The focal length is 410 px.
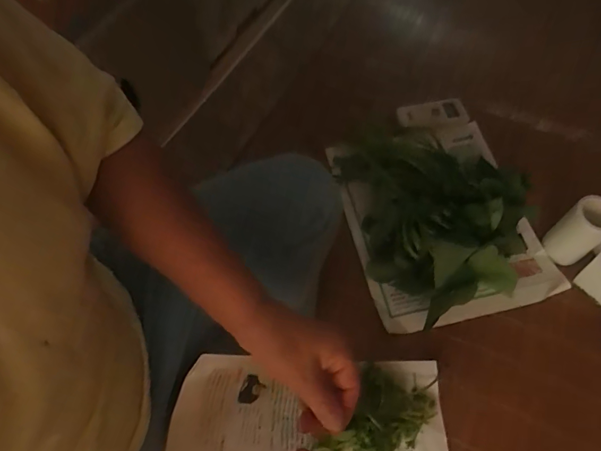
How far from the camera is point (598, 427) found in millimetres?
467

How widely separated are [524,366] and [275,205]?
1.288 feet

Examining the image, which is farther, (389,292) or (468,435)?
(389,292)

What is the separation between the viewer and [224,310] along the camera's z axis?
0.348m

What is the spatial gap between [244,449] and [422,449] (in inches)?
8.27

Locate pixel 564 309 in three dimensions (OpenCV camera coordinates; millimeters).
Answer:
(379, 121, 564)

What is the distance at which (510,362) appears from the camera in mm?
513

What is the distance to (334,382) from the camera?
0.358 metres

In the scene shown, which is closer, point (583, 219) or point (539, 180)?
point (583, 219)

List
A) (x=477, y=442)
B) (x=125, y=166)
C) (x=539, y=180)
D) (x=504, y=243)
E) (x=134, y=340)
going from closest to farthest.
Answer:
1. (x=125, y=166)
2. (x=134, y=340)
3. (x=477, y=442)
4. (x=504, y=243)
5. (x=539, y=180)

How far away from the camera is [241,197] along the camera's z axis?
56.1cm

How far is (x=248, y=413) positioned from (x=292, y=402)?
0.216 ft

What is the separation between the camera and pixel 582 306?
568 millimetres

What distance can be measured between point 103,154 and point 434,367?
43.5 cm

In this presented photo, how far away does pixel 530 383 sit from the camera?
19.60 inches

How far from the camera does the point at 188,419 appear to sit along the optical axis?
0.396 metres

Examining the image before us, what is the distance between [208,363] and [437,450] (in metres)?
0.290

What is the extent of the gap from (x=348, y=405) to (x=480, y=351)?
260 millimetres

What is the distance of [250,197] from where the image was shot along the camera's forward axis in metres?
0.559

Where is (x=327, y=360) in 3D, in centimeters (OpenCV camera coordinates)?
(2.3, 11.4, 33.8)

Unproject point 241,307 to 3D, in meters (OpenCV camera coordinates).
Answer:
(-0.049, 0.069, 0.342)

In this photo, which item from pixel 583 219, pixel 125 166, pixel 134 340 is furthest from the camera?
pixel 583 219

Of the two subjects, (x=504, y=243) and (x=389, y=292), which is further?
(x=389, y=292)
